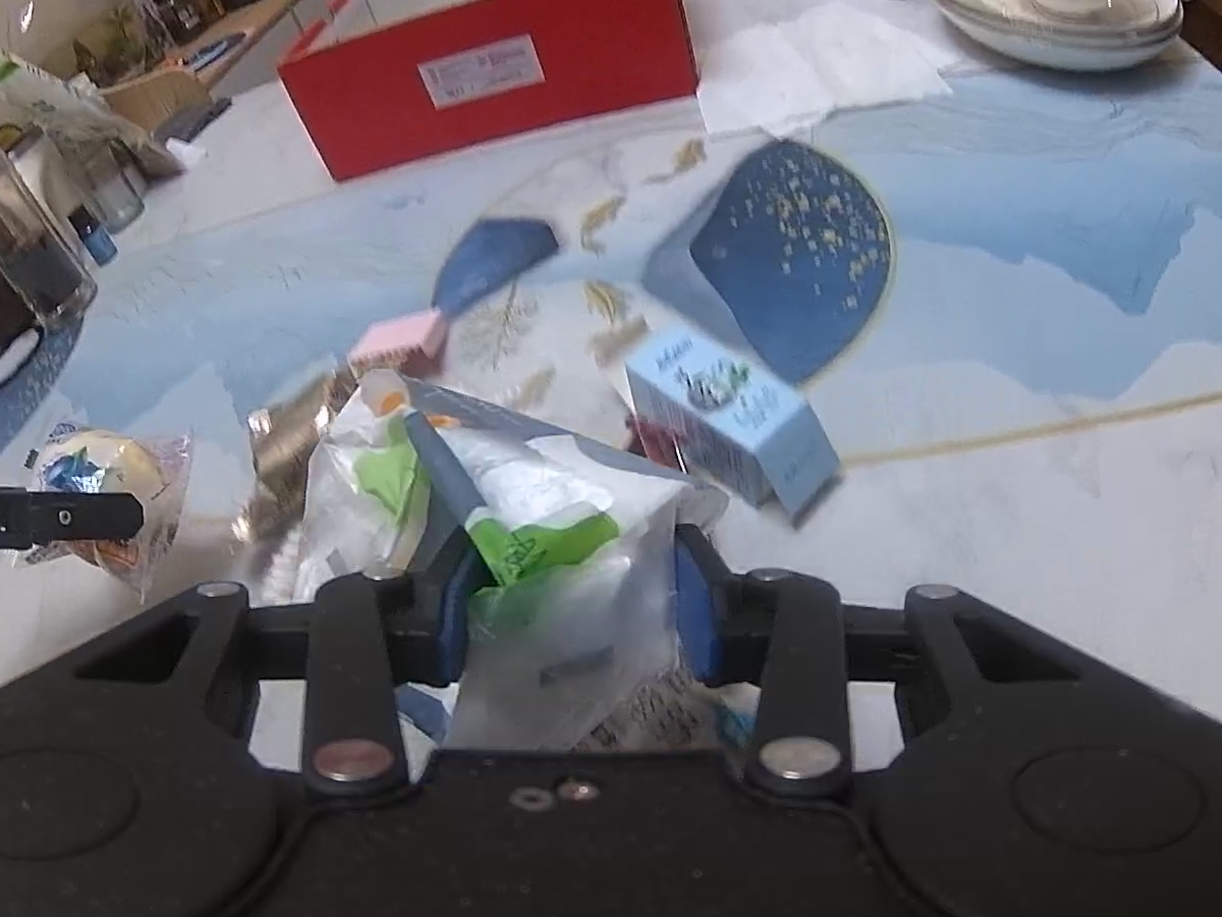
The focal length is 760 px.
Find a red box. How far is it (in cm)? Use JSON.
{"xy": [547, 19], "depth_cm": 45.5}
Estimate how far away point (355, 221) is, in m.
0.509
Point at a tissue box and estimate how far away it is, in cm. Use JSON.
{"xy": [734, 420], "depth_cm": 26.4}
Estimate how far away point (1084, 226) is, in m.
0.320
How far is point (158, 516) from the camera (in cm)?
27.2
